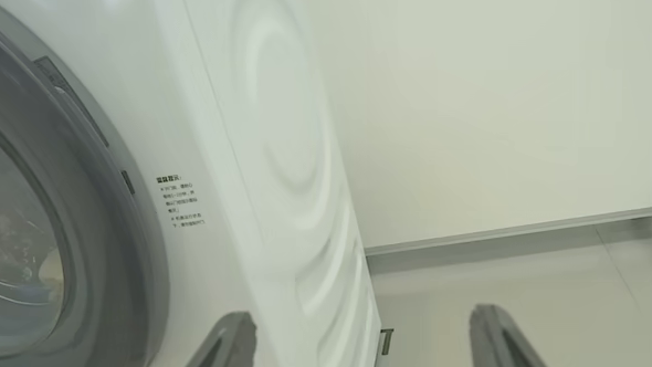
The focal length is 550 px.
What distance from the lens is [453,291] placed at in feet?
3.413

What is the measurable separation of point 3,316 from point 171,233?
278 millimetres

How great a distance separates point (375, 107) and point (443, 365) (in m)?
0.486

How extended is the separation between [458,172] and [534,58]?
0.808 feet

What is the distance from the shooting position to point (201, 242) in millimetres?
459

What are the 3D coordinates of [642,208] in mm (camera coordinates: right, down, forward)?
(631, 47, 1044)

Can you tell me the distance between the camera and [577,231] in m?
1.157

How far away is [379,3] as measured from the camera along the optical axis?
979 mm

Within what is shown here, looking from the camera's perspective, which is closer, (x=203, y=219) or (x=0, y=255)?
(x=203, y=219)

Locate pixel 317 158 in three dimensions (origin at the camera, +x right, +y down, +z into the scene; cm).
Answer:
(-1.0, -3.0, 69.6)

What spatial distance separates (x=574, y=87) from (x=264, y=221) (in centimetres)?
72.5

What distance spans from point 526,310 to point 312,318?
50.3 centimetres

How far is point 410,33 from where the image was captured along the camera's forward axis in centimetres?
98.8

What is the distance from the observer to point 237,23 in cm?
52.3

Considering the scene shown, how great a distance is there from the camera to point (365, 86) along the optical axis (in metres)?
1.028

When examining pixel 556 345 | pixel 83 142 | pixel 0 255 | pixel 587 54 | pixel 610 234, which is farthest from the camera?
pixel 610 234

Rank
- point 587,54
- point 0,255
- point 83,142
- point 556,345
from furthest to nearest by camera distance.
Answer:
point 587,54, point 556,345, point 0,255, point 83,142

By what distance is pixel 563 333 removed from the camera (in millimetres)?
842

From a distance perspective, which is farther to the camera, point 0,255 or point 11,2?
point 0,255

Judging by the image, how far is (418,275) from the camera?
44.63 inches

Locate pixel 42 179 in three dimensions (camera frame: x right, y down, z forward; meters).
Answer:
(-0.221, -0.002, 0.441)

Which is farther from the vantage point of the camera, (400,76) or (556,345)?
(400,76)

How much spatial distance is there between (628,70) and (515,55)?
0.205 metres
